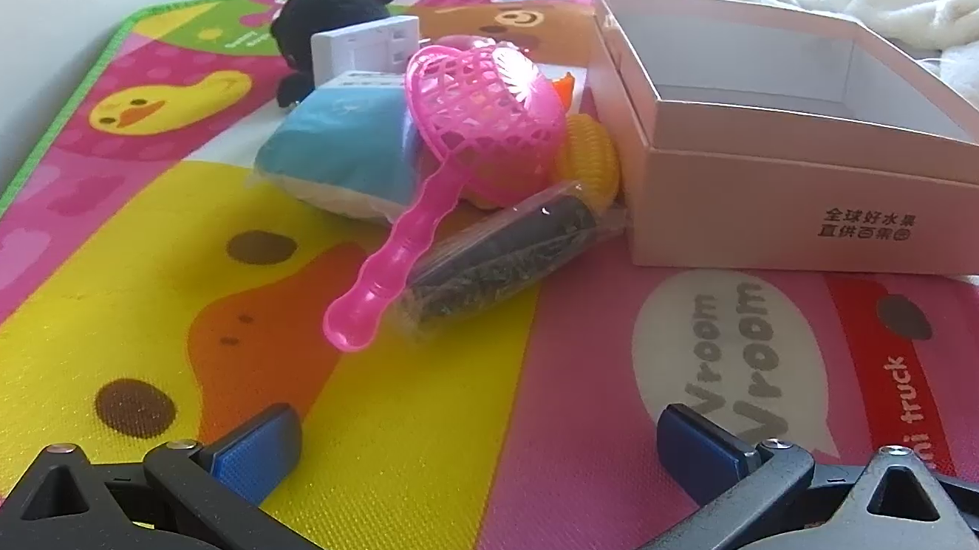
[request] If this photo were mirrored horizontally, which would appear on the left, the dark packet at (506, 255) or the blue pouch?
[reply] the dark packet
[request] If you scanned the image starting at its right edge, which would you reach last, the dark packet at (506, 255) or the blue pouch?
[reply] the blue pouch
